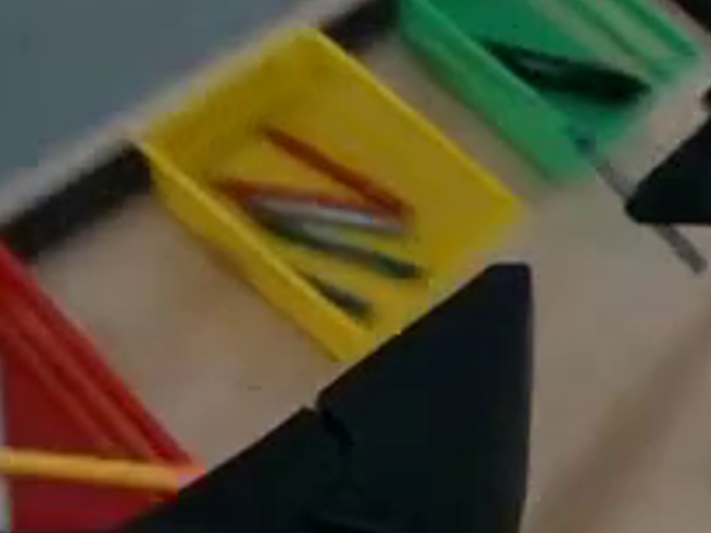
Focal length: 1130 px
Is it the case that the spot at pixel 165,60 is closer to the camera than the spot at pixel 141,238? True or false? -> false
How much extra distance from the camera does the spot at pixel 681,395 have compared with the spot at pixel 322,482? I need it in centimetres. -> 51.5 cm
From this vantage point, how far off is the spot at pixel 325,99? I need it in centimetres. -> 61.0 cm
